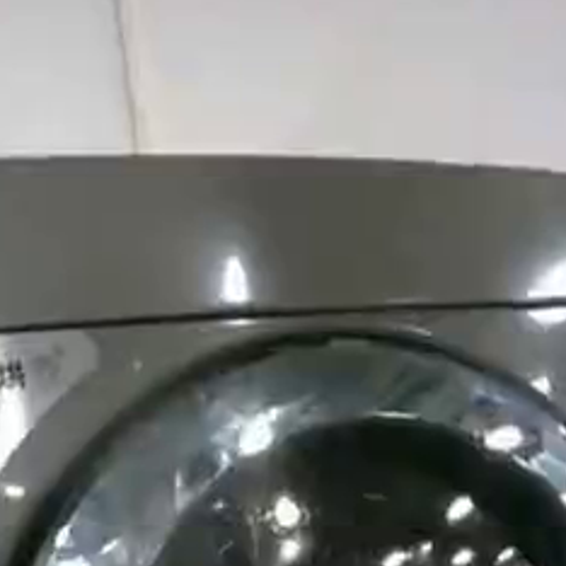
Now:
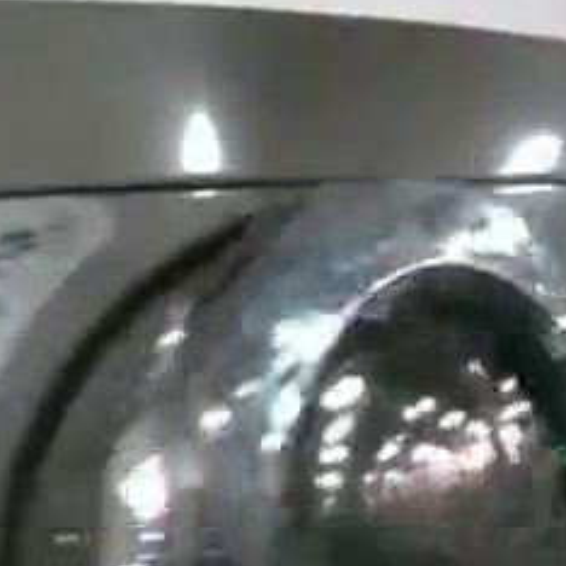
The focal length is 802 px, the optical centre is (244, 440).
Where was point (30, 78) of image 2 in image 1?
[27, 225]
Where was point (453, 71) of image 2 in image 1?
[440, 204]
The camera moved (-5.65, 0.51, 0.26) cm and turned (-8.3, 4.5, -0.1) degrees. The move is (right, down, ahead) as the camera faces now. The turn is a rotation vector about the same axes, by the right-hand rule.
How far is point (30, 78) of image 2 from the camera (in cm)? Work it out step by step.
In image 1: (27, 225)
Lens distortion: small
Corrected for the turn = (27, 225) rotated by (8.3, -4.5, 0.1) degrees = (-55, 86)
Shift in x = -55 - 30 = -85 px
Pixels from centre = -55 - 244 = -299 px
Depth = (focal length * move right - pixels from centre * move ahead) / shift = (802 * (-5.65) - (-299) * 0.26) / (-85) = (-4531.3 - (-77.74)) / (-85) = -4453.56 / (-85) = 52.4 cm
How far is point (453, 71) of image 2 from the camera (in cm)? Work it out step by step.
In image 1: (440, 204)
Lens distortion: small
Corrected for the turn = (440, 204) rotated by (8.3, -4.5, 0.1) degrees = (384, 77)
Shift in x = 384 - 453 = -69 px
Pixels from centre = 384 - 244 = 140 px
Depth = (focal length * move right - pixels from centre * move ahead) / shift = (802 * (-5.65) - 140 * 0.26) / (-69) = (-4531.3 - 36.4) / (-69) = -4567.7 / (-69) = 66.2 cm
